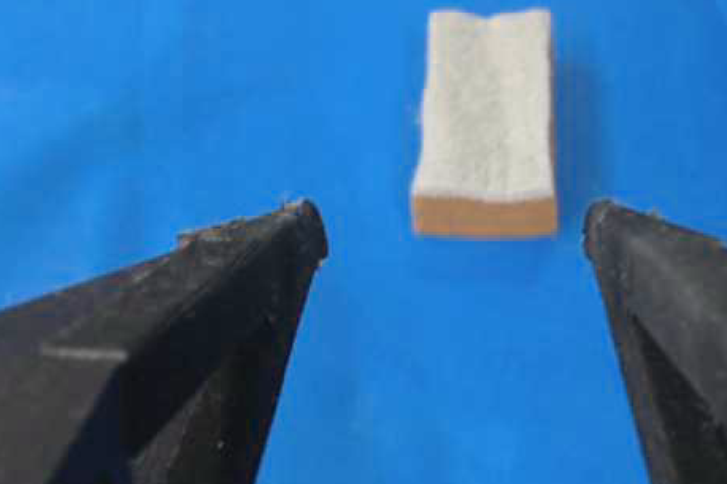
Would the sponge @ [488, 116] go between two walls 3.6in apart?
yes

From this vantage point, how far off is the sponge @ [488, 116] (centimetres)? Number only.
42.6

